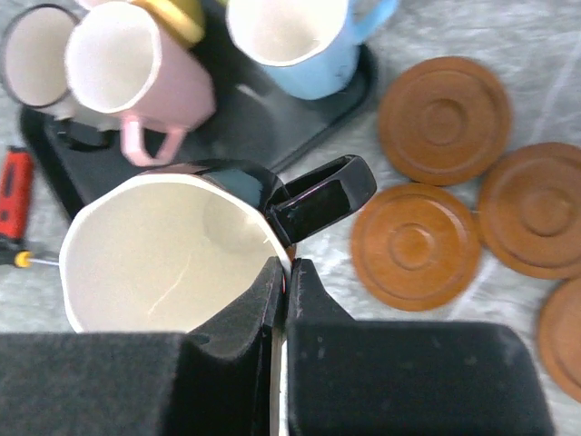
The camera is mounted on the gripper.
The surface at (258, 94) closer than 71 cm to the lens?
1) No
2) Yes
2
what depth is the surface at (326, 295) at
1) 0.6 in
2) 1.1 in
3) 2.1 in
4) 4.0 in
4
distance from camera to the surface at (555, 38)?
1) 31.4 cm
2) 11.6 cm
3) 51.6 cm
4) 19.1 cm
1
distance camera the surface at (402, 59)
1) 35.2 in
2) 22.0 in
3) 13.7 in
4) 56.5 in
3
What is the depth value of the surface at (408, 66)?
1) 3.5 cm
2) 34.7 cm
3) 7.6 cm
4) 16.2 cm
2
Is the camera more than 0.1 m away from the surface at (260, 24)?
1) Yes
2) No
1
